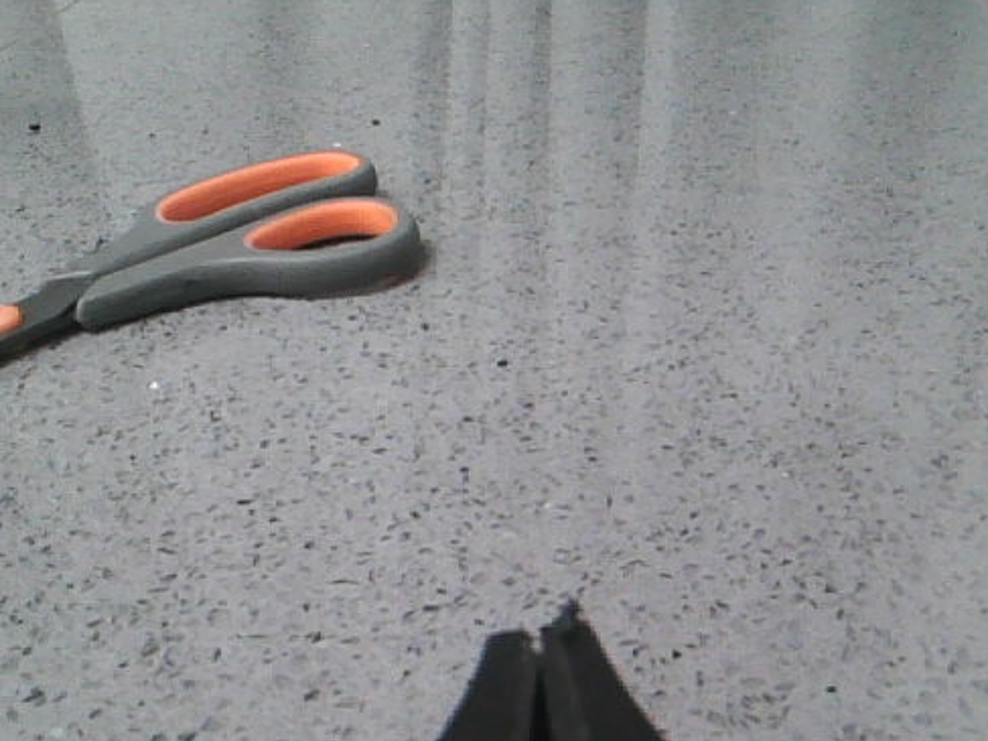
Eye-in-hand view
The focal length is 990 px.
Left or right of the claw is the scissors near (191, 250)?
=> The scissors near (191, 250) lies to the gripper's left.
